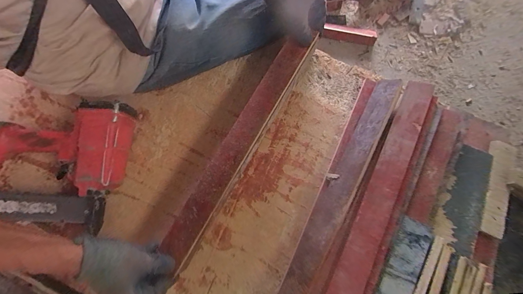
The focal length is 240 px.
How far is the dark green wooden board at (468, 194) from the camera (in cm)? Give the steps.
Endpoints: (481, 150), (456, 252)
Actual size ≈ 19.9 cm
Size in pixels = √((481 - 456)² + (252 - 150)²) = 105 px
Depth = focal length × actual size / size in pixels = 240 × 19.9 / 105 = 45.5 cm
